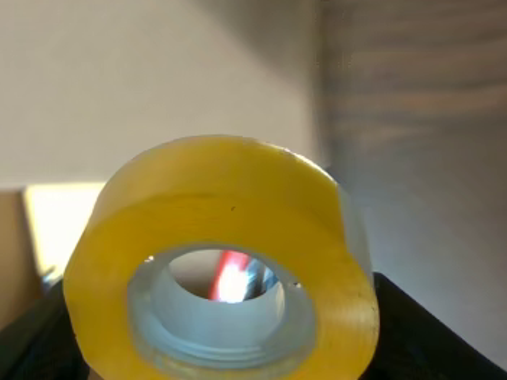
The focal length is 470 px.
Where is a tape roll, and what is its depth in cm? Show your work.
Position in the image: (211, 191)
Endpoints: (67, 269), (369, 269)
Size in the image = 369 - 67 = 302 px
True size: about 4.9 cm
Distance = focal length * true size / size in the image = 470 * 4.9 / 302 = 7.6 cm
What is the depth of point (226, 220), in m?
0.072
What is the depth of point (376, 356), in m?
0.085
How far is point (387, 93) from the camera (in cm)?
26.6
